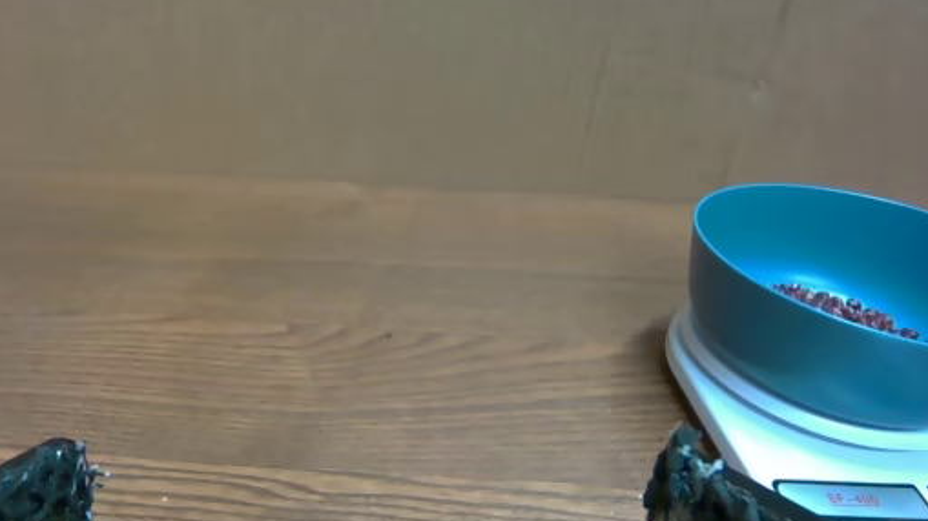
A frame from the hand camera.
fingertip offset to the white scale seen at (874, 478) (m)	0.235 right, 0.141 down, 0.135 forward
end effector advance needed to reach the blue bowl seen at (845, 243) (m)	0.269
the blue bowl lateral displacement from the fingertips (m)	0.294 right
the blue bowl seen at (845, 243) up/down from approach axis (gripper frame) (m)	0.079 down
